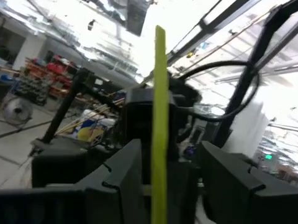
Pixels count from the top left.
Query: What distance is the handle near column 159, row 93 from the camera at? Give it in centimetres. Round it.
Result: Roughly 11 cm.
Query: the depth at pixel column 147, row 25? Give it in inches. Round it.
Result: Roughly 139 in.
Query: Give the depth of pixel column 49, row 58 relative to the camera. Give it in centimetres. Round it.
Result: Roughly 495 cm.
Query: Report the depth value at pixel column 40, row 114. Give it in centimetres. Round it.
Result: Roughly 479 cm.
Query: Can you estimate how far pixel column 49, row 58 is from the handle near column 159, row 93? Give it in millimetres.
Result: Roughly 5565 mm.
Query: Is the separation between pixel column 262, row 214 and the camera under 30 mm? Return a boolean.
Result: False
